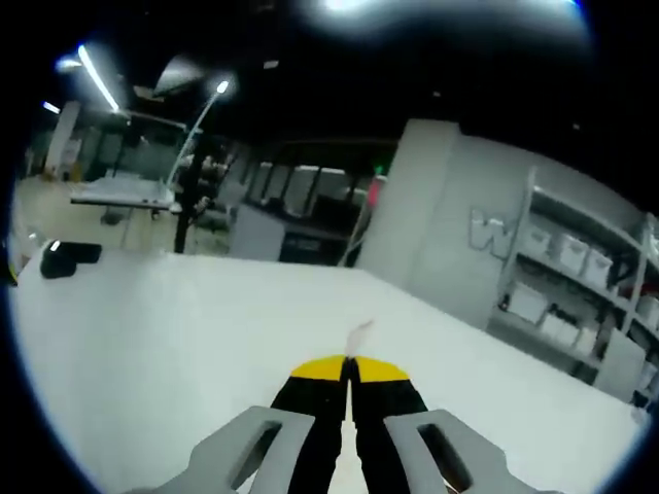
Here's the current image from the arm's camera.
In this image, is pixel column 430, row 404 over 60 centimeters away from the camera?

No

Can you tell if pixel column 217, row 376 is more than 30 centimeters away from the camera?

No

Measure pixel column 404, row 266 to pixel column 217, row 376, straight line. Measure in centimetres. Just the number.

242.2

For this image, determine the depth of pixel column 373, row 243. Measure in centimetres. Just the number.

266.2

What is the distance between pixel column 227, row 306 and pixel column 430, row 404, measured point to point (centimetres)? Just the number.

36.9

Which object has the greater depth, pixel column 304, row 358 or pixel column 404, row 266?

pixel column 404, row 266

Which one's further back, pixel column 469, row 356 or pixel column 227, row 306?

pixel column 469, row 356

